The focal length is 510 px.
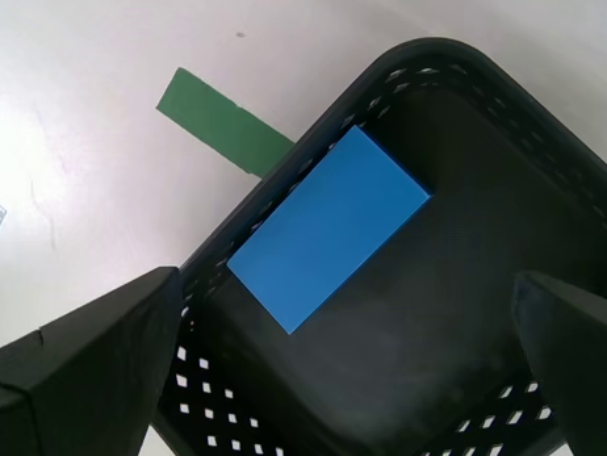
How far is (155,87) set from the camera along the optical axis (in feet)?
0.84

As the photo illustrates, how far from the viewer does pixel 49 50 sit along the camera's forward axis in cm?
27.1

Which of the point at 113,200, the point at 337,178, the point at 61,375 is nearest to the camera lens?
the point at 61,375

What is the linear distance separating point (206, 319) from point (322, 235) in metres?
0.09

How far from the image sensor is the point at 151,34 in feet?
0.83

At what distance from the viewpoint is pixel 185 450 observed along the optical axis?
210 millimetres

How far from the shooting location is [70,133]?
0.27 metres

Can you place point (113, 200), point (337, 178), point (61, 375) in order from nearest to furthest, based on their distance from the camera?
point (61, 375) → point (337, 178) → point (113, 200)

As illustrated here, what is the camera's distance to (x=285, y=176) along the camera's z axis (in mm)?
191

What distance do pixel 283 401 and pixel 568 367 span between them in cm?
18.2

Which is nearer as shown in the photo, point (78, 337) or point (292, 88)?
point (78, 337)

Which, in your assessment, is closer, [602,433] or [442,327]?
[602,433]

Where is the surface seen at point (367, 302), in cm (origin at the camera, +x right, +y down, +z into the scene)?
(2.9, 3.4, 23.5)

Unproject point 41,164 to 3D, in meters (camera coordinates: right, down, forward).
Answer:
(-0.146, -0.035, 0.279)

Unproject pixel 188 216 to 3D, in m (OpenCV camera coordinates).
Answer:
(-0.059, -0.006, 0.259)

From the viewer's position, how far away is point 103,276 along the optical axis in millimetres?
277

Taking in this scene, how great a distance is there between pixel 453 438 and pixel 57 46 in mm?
276

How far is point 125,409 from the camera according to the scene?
0.08m

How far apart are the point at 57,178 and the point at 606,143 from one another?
10.61 inches

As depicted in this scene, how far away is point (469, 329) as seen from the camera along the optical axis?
223mm

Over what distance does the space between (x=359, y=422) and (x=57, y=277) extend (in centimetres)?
18.0

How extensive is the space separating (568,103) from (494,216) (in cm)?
5.5
